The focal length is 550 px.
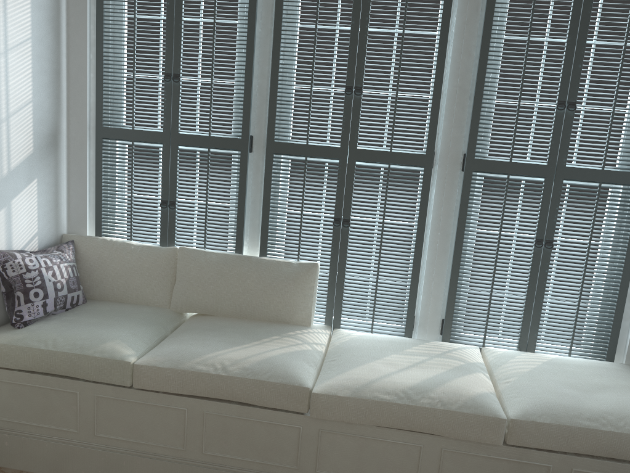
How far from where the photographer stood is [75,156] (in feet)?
10.0

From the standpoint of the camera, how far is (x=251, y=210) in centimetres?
299

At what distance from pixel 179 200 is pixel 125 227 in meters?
0.36

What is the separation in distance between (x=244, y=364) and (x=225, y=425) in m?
0.27

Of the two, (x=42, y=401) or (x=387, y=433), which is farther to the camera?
(x=42, y=401)

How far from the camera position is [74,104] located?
9.84 feet

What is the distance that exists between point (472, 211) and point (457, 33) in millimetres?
876

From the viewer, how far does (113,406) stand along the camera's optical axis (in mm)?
2409

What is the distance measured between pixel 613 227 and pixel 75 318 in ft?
8.96

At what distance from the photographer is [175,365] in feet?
7.69

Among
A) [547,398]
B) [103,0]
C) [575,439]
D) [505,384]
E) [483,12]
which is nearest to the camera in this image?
[575,439]

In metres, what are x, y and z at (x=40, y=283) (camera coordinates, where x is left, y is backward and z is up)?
(1.33, -2.65, -0.23)

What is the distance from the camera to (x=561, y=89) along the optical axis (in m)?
2.60

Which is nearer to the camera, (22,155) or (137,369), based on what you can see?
(137,369)

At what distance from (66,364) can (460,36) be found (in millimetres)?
2386

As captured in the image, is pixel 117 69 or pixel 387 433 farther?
pixel 117 69

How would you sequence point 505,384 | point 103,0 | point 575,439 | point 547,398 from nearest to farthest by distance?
point 575,439 < point 547,398 < point 505,384 < point 103,0

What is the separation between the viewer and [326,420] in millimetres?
2266

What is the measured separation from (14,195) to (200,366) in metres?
1.27

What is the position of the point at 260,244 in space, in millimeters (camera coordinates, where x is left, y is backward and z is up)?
(293, -2954, -43)

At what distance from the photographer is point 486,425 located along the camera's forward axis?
7.01 feet

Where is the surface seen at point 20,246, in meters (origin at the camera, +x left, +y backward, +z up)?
(1.48, -2.73, -0.05)

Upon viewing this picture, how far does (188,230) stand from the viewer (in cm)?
301
